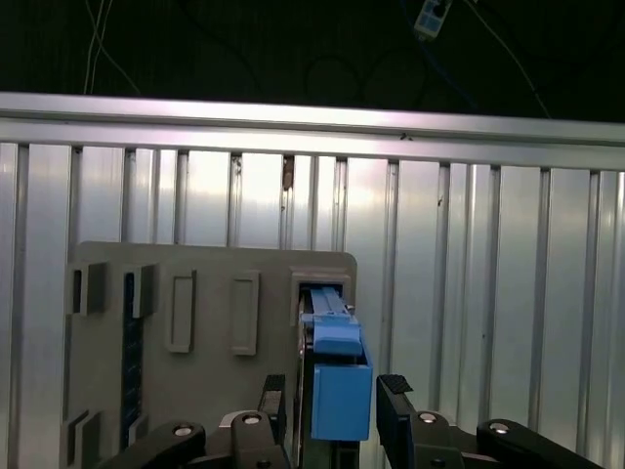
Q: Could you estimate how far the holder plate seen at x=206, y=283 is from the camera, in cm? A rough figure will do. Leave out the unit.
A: 28
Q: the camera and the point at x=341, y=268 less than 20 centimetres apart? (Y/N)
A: N
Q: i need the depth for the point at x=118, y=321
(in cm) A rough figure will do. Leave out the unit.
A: 28
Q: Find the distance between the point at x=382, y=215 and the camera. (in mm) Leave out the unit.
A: 297
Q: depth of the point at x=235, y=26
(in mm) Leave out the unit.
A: 1118
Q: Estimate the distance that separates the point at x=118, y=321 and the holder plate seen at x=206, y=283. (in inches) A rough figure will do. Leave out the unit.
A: 3
